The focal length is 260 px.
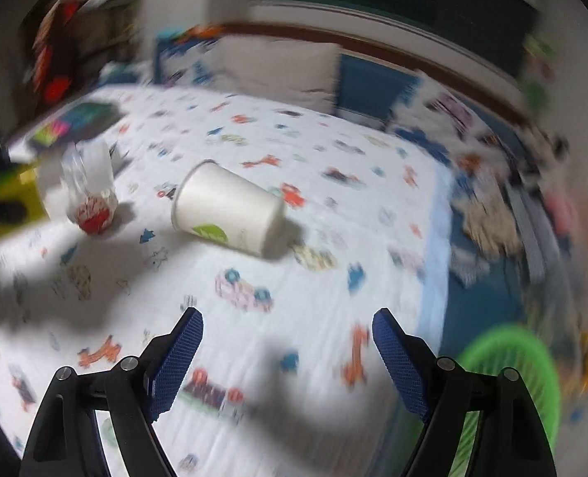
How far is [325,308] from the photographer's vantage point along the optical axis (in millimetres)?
205

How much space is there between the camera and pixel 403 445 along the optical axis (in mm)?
131

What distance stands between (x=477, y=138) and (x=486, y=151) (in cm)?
6.5

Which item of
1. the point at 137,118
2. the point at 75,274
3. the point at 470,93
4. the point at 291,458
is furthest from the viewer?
the point at 470,93

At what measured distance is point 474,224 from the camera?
2.436 ft

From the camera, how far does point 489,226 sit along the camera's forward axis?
2.364 feet

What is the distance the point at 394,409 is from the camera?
152mm

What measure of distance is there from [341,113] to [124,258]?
1.123 meters

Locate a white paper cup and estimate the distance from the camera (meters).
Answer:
[225,211], 0.195 meters

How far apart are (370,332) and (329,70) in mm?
1089

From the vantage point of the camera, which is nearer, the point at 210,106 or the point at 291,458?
the point at 291,458

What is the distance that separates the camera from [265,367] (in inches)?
6.61

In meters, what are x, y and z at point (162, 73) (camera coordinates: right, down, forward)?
(-0.784, -1.004, 1.148)

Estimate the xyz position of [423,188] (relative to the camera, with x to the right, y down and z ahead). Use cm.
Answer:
(19.4, -7.5, 34.1)

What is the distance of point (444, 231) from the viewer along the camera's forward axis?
285 mm

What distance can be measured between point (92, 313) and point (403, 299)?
0.286m

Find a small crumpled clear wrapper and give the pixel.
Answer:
(89, 196)

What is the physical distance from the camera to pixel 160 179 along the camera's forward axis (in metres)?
0.285

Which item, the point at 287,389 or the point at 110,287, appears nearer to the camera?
the point at 287,389
